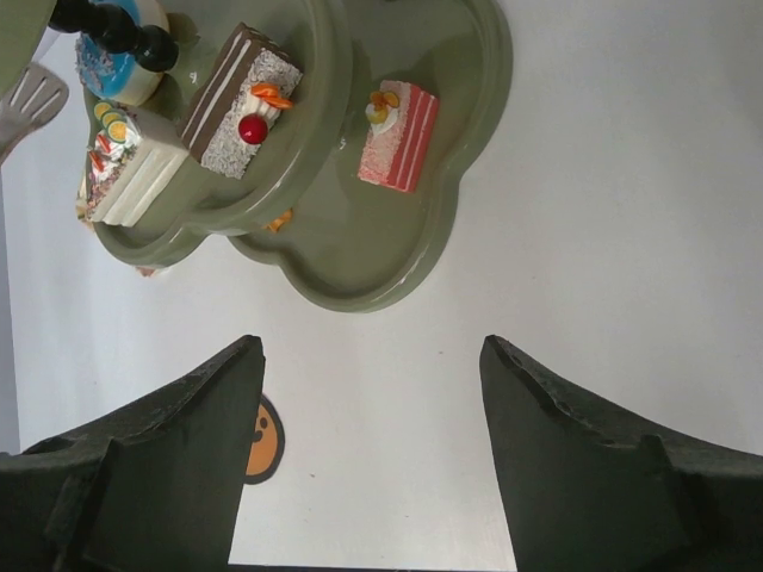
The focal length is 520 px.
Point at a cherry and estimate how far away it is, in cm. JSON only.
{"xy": [252, 124], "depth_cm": 22.9}
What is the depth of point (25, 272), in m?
0.750
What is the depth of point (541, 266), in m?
0.302
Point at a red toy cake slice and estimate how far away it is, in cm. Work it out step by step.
Location: (403, 107)
Endpoints: (381, 184), (410, 83)
Apparent span = √((410 - 381)² + (184 - 83)²) = 105 px
Real span ≈ 6.5 cm
Depth = focal length × real span / apparent span = 520 × 6.5 / 105 = 32.2 cm
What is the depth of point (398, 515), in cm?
35.6
